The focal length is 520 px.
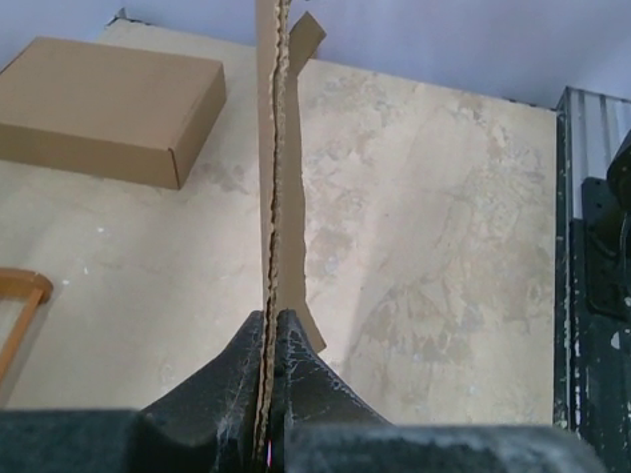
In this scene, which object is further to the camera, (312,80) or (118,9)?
(118,9)

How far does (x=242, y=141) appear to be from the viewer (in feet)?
2.17

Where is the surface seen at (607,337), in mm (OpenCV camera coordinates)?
(281, 97, 501)

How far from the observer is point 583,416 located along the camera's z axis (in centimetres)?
45.0

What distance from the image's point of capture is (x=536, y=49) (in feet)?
2.44

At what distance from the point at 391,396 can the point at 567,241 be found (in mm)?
282

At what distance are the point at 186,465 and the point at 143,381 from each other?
1.447ft

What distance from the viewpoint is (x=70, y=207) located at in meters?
0.57

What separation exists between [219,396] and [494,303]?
0.48m

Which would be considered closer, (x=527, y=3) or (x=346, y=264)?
(x=346, y=264)

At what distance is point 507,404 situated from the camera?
0.46 m

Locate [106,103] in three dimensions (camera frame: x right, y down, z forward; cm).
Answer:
(-24.5, -15.6, 60.0)

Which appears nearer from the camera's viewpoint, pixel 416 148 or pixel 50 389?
pixel 50 389

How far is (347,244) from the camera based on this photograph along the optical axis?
0.56 meters

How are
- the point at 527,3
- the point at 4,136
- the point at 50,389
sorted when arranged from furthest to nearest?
the point at 527,3 → the point at 4,136 → the point at 50,389

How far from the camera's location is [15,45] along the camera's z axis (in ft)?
2.24

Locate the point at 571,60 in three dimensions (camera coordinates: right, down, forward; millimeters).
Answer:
(364, -250, 740)

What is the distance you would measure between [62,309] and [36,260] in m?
0.07

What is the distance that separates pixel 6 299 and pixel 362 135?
1.481 ft

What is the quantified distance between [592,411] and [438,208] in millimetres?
258

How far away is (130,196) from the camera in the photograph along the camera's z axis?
588mm

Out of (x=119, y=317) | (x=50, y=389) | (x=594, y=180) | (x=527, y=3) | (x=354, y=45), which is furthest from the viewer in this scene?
(x=354, y=45)

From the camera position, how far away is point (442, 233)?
1.902 ft
